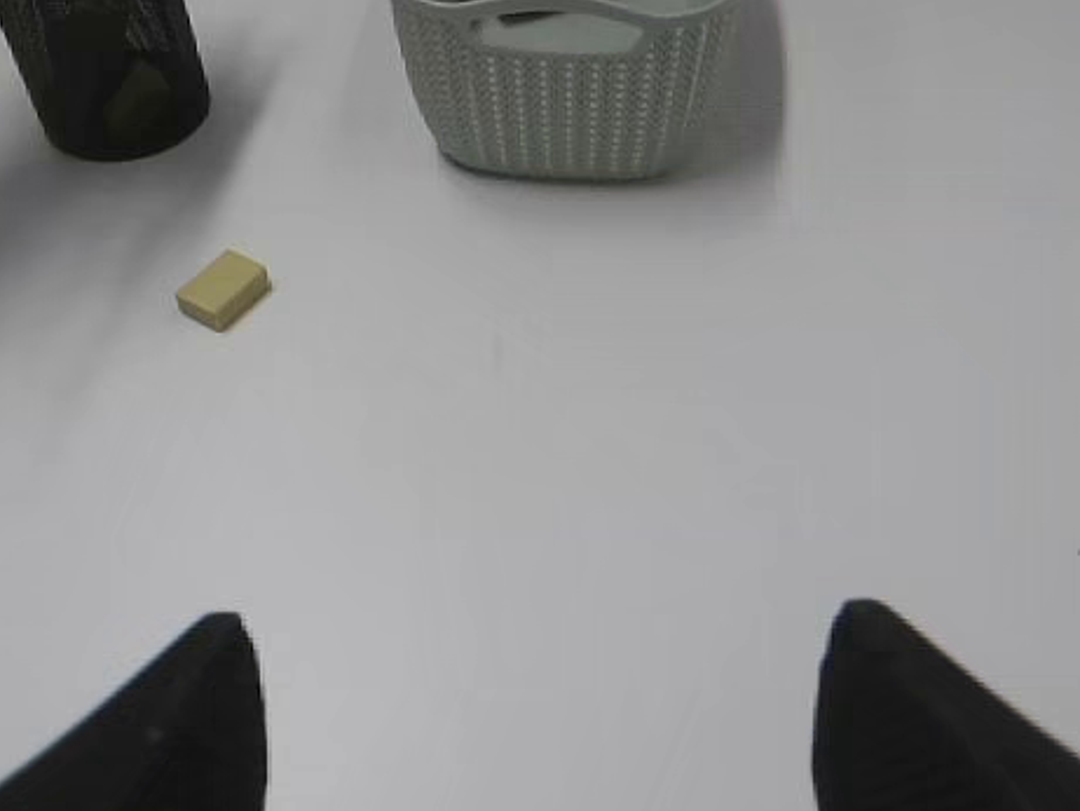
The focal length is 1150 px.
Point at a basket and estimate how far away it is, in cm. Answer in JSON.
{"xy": [565, 69], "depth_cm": 46.2}
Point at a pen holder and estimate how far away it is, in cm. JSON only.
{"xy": [97, 57], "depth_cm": 49.7}
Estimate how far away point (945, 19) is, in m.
0.590
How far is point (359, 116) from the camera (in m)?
0.549
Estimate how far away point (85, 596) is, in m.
0.391
